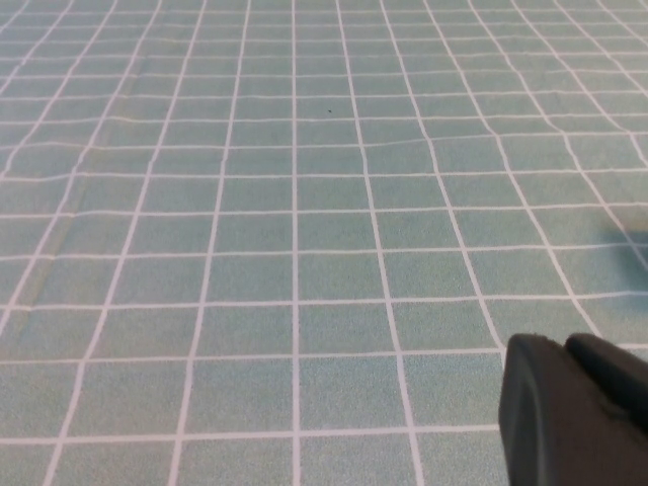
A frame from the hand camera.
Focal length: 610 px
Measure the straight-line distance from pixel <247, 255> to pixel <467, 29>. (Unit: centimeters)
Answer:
37.4 centimeters
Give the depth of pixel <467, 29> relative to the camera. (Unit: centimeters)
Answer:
58.6 centimeters
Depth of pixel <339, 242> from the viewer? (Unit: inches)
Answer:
13.5 inches
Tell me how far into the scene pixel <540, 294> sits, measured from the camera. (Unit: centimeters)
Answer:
31.1 centimeters
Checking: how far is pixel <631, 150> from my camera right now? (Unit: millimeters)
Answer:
415 millimeters
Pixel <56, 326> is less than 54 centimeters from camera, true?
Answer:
yep
